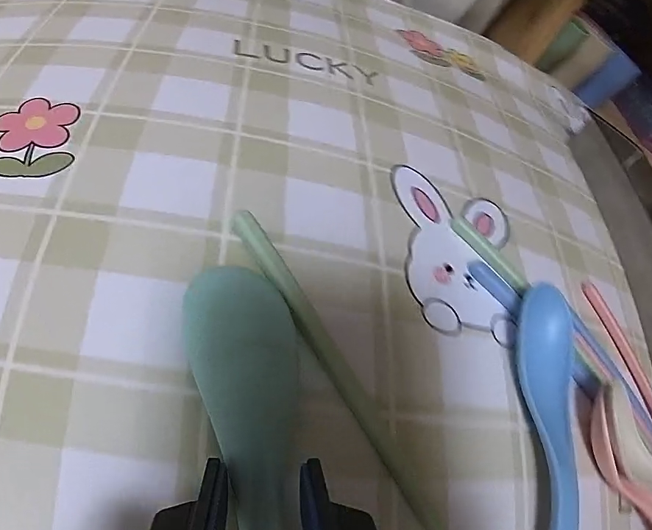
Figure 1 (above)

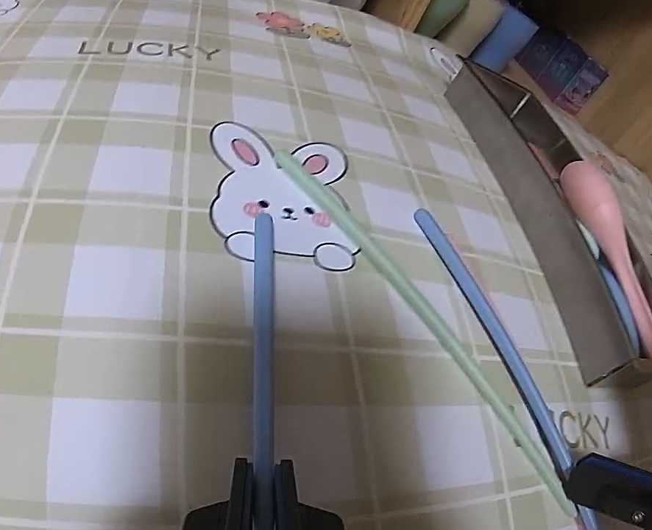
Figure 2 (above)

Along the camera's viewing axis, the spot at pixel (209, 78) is 26 centimeters out.
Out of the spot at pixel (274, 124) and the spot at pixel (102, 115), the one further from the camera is the spot at pixel (274, 124).
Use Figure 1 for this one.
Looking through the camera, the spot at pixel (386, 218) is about 21 centimeters away.
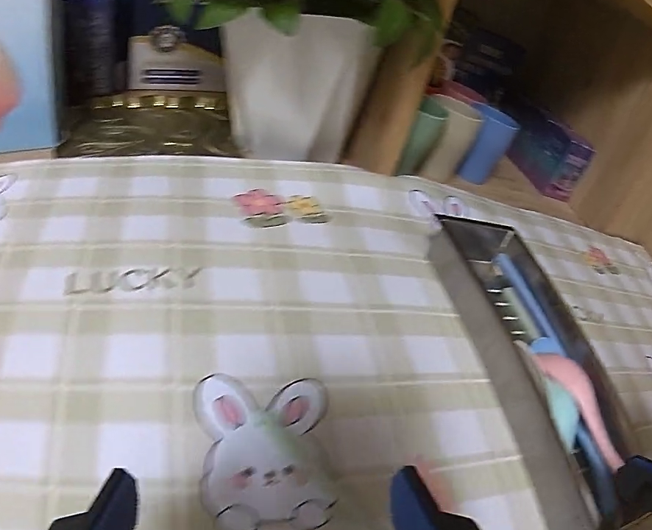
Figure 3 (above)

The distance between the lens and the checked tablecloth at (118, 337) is 25 centimeters.
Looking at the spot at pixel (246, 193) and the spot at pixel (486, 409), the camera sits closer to the spot at pixel (486, 409).
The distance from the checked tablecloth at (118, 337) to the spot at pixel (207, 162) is 23 centimeters.
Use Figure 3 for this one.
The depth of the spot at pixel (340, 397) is 26 centimeters.
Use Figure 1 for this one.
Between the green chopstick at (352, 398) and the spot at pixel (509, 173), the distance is 20 centimeters.
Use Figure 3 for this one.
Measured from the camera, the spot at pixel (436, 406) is 28 centimeters away.
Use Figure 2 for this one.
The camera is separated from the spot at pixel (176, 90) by 24 centimeters.
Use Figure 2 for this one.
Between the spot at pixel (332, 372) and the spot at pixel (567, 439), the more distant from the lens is the spot at pixel (567, 439).
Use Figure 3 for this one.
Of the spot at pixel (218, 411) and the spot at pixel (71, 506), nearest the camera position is the spot at pixel (71, 506).
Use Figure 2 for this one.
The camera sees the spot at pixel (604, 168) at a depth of 51 centimeters.
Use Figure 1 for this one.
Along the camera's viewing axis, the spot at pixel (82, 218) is 15 centimeters out.
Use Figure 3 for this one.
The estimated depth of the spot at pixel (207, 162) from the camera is 42 centimeters.
